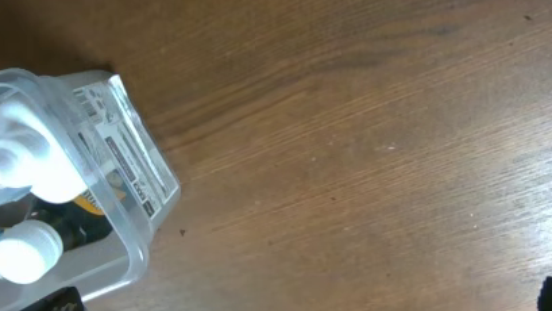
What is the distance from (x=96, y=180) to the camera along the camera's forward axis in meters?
0.24

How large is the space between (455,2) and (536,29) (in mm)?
54

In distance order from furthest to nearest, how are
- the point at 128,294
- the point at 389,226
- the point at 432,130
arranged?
1. the point at 128,294
2. the point at 389,226
3. the point at 432,130

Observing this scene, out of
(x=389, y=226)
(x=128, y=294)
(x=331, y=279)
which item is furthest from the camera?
(x=128, y=294)

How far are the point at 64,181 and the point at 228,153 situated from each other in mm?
119

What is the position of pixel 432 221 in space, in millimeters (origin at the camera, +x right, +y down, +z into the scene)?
(117, 49, 322)

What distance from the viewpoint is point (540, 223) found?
31.0cm

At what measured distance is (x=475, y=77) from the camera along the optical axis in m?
0.28

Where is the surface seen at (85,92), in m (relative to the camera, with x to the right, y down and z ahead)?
(-0.115, -0.038, 0.268)

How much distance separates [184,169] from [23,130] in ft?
0.41

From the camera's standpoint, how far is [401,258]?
0.34 m

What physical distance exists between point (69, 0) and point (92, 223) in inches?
6.11

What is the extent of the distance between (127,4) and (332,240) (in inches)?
8.89

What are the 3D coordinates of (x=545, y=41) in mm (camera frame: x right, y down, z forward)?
(173, -73, 271)

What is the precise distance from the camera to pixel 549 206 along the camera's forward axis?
305 millimetres

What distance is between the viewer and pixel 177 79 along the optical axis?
31.5cm

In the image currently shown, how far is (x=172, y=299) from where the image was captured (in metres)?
0.38

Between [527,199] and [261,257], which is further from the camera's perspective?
[261,257]

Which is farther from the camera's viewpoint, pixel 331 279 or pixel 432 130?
pixel 331 279

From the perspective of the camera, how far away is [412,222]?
32.4 cm

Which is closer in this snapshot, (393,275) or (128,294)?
(393,275)

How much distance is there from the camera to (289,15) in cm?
28.9

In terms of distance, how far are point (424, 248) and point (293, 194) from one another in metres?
0.11
